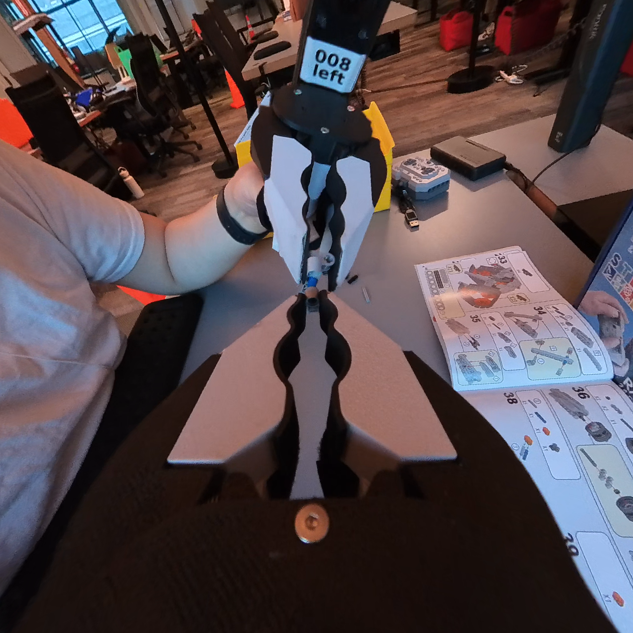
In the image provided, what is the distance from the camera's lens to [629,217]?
0.674 feet

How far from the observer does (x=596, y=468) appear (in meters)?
0.21

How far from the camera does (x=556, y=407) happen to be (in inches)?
9.42

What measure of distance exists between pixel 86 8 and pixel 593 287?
25.664 ft

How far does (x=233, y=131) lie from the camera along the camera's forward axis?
3.62 meters

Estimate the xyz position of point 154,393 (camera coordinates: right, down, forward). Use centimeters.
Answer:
(-19.1, 9.1, 34.2)

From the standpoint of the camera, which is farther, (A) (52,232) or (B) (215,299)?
(B) (215,299)

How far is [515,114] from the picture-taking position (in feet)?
6.76

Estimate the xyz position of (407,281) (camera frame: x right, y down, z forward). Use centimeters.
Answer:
(11.6, -4.5, 38.0)

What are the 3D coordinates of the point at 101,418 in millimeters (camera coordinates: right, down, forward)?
(-248, 118, 335)

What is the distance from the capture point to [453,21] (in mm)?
3199

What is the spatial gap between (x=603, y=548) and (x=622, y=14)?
558 millimetres

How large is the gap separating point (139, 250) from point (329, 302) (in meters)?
0.34

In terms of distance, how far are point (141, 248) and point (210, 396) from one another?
1.172ft

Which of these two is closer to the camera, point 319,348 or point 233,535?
point 233,535

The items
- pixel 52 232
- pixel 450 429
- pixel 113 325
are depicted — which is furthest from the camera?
pixel 113 325

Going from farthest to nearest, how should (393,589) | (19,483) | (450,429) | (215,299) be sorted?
(215,299)
(19,483)
(450,429)
(393,589)

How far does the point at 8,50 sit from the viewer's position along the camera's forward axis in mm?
4582

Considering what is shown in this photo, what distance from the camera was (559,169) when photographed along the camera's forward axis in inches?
17.57

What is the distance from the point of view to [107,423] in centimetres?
32.8

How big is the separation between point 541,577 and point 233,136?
4193mm

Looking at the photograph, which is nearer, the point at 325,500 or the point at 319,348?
the point at 325,500
